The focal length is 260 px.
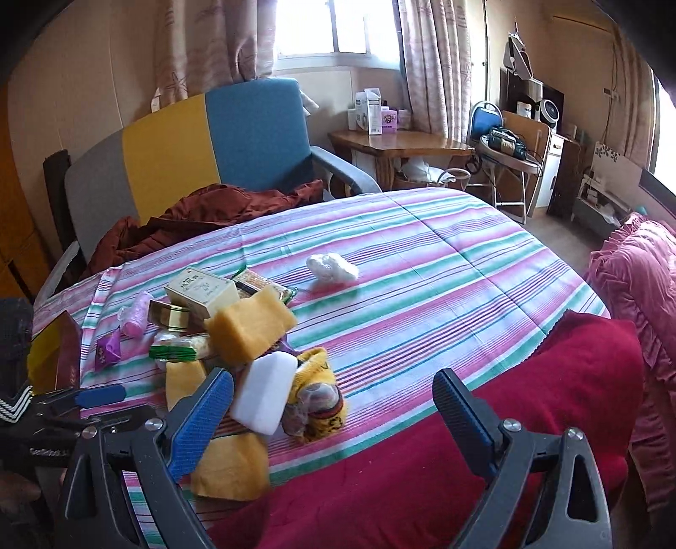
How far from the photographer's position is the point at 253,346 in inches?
9.21

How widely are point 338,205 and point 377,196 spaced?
0.336ft

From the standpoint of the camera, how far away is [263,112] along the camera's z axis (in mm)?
803

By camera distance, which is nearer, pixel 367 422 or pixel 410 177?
pixel 367 422

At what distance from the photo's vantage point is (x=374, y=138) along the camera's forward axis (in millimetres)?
989

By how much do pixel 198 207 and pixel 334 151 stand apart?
36.53 inches

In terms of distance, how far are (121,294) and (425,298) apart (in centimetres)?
52.2

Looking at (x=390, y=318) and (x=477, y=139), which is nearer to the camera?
(x=390, y=318)

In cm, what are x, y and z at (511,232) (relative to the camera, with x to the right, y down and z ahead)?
(37.6, -13.1, 43.8)

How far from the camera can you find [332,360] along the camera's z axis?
0.269m

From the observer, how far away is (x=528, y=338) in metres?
0.254

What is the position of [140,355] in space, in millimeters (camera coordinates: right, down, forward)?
(-261, 83, 277)

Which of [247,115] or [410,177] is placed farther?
[410,177]

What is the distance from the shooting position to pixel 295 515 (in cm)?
10.2

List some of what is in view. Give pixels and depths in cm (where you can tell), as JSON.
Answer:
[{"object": "window", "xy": [323, 28]}, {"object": "striped bedcover", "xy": [422, 262], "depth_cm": 37.8}, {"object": "curtains", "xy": [430, 63]}]

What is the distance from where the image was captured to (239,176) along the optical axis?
888mm

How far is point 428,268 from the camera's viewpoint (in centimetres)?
36.8

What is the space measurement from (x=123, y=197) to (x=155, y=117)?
34.9 cm
